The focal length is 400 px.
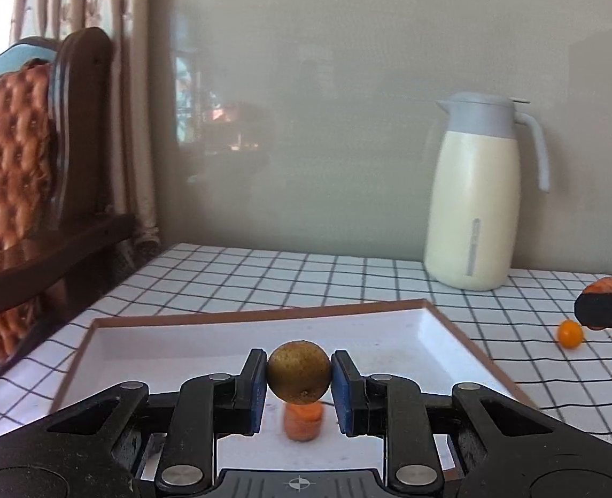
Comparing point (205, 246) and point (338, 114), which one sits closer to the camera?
point (338, 114)

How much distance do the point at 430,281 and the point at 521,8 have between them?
19.56 inches

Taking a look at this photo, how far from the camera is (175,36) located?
2.074 ft

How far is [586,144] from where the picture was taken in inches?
22.14

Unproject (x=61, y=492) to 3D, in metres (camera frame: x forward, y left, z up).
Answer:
(0.047, 0.040, -0.039)

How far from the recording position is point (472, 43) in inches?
21.92

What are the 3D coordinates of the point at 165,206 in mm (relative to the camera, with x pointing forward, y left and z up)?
(732, 268, 82)

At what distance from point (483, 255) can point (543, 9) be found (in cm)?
45.7

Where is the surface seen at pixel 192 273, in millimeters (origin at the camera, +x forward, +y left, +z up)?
(576, 167, -35)

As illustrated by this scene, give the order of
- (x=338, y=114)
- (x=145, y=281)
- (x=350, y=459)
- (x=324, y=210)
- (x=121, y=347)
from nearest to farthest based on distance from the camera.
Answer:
(x=350, y=459), (x=121, y=347), (x=145, y=281), (x=338, y=114), (x=324, y=210)

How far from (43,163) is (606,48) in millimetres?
978

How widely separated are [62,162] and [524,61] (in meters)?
0.767

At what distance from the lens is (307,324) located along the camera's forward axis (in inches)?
14.84

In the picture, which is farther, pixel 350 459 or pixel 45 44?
pixel 45 44

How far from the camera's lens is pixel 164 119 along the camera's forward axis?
2.237 ft

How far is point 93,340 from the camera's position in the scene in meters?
0.318

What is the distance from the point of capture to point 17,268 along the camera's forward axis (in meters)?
0.389

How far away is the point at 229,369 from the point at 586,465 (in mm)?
327

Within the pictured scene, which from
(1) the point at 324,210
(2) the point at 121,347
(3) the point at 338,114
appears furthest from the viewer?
(1) the point at 324,210

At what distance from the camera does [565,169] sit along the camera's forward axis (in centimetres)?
58.3

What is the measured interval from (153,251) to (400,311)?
0.506m

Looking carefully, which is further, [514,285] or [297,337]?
[514,285]

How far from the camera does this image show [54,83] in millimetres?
507
